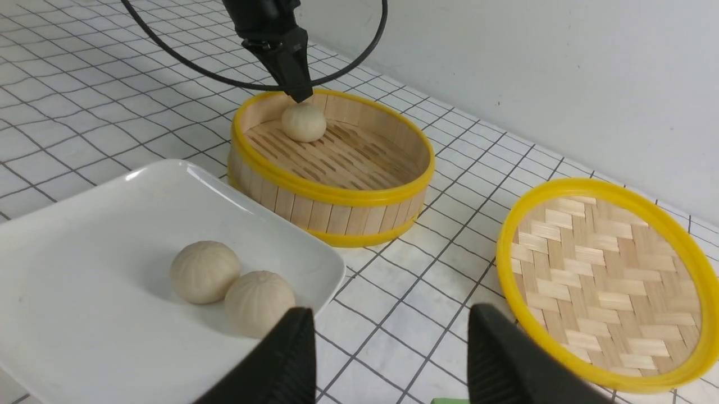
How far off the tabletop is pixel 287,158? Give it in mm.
Its height is 26mm.
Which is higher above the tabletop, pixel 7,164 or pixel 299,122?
Pixel 299,122 is higher.
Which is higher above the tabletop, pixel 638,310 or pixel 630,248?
It's pixel 630,248.
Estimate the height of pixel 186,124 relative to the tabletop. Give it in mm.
Its height is 0mm.
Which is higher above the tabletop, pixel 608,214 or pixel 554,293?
Pixel 608,214 is higher.
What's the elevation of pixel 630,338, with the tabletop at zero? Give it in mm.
Its height is 18mm.
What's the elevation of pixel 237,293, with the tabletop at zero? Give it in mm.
It's 34mm up.
